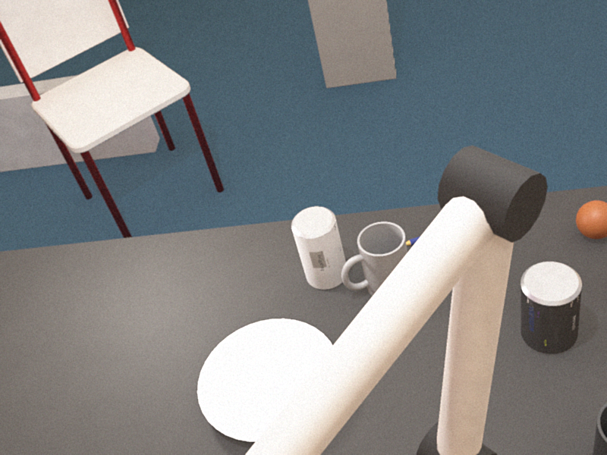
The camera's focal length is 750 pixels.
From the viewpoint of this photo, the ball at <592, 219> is 109.5 cm away.
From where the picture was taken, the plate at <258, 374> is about 107.1 cm away.
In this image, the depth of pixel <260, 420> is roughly 101.6 cm.
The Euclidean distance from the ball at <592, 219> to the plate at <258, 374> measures 53.5 cm.
